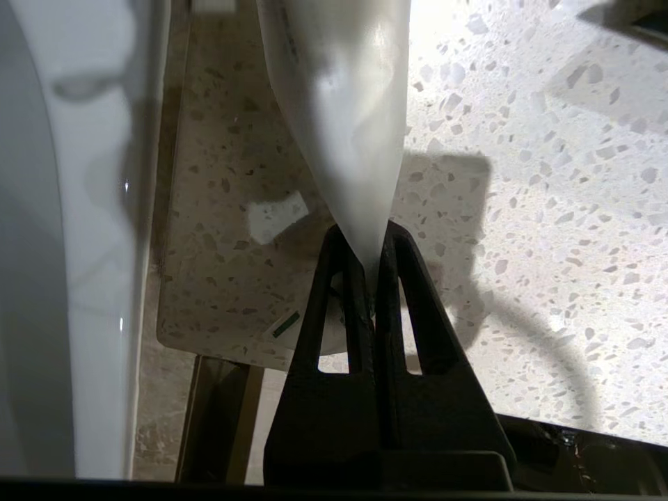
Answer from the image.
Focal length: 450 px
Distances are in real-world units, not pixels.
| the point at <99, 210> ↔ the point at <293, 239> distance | 31 centimetres. |
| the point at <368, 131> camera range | 9 centimetres. |
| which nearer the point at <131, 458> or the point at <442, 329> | The point at <442, 329>. |
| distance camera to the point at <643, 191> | 13 centimetres. |
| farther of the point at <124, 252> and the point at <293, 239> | The point at <124, 252>. |
